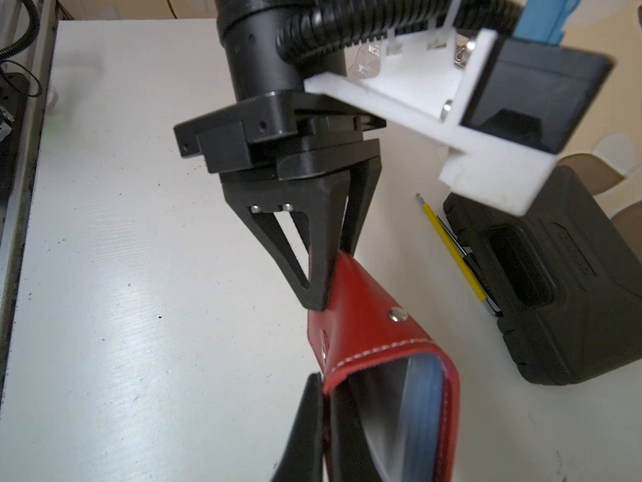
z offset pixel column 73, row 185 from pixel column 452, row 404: 25.3 cm.
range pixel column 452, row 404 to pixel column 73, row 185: 44.6 cm.
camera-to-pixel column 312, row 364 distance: 28.7 cm.
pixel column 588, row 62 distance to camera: 7.0 cm.
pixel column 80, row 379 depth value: 25.4 cm.
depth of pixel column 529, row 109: 7.9 cm.
